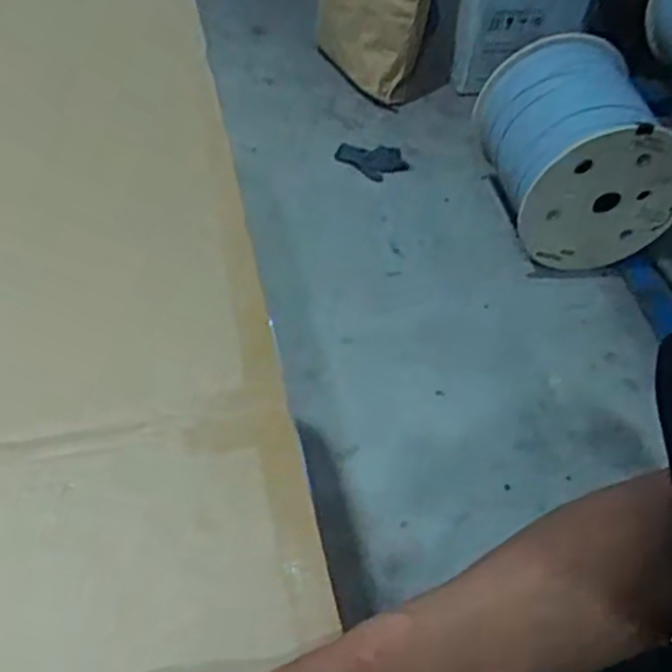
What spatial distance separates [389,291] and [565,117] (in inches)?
18.19

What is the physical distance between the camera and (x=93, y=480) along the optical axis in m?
0.502

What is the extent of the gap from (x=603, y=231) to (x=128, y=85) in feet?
3.337

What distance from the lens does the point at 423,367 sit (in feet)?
4.954

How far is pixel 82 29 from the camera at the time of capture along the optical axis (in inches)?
37.14

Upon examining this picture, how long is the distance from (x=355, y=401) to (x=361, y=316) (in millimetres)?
192

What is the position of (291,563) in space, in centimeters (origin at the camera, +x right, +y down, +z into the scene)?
(-2.5, 13.1, 47.5)

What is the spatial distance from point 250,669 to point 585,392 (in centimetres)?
116.8

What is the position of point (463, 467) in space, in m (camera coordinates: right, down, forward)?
(0.214, 0.221, 1.392)

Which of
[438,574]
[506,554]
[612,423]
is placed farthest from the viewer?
[612,423]

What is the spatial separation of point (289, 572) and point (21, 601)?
5.86 inches

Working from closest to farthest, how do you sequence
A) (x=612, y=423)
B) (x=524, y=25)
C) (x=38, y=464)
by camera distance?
(x=38, y=464) → (x=612, y=423) → (x=524, y=25)

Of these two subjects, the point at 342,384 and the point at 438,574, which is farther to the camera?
the point at 342,384

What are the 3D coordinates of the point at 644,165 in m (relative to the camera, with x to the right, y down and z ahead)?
(0.574, -0.318, 1.543)

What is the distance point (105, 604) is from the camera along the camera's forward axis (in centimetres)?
46.7

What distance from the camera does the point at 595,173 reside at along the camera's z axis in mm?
1534

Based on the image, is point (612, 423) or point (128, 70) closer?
point (128, 70)

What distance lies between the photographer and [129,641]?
0.455 meters

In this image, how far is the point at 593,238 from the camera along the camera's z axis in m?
1.654

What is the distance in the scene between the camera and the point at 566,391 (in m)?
1.487

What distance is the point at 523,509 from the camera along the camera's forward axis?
1323mm

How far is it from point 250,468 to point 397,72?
1.717m

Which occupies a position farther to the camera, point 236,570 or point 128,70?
point 128,70
